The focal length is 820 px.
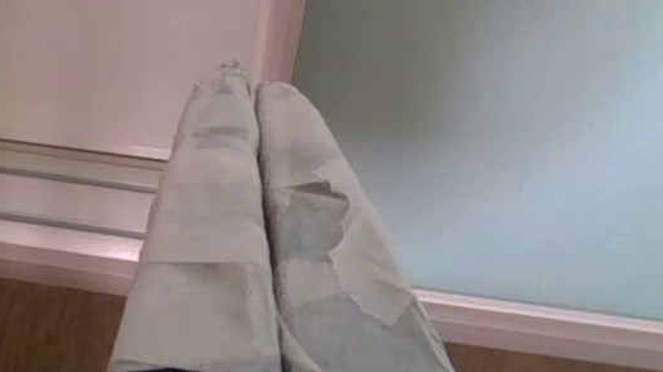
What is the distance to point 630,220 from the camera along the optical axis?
1.626ft

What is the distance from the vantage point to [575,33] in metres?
0.337

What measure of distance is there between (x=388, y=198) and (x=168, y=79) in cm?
27.5

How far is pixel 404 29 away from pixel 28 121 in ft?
1.356

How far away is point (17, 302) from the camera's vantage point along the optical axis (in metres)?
0.653

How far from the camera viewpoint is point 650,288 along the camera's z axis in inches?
23.36

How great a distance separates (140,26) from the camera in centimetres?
69.1

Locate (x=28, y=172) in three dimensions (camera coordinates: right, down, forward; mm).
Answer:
(-242, -10, 629)

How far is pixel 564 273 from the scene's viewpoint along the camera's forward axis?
0.579 m

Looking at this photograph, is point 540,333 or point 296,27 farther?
point 540,333

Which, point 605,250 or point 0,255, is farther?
point 0,255

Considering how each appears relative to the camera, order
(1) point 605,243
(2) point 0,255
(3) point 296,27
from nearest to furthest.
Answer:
(3) point 296,27
(1) point 605,243
(2) point 0,255

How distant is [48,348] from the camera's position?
64.5 centimetres

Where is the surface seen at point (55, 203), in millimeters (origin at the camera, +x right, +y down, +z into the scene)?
(-217, 15, 624)

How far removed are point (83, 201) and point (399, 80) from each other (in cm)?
34.7

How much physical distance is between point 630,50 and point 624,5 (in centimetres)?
3.0

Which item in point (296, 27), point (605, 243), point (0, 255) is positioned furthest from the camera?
point (0, 255)

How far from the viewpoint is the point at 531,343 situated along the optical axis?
700mm

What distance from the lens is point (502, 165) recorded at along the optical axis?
44.1 centimetres

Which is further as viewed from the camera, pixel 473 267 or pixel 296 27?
pixel 473 267

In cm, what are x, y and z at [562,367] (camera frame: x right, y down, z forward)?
(18.1, 14.6, 71.3)

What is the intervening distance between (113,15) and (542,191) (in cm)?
40.3

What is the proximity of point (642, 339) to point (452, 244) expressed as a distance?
0.721 feet
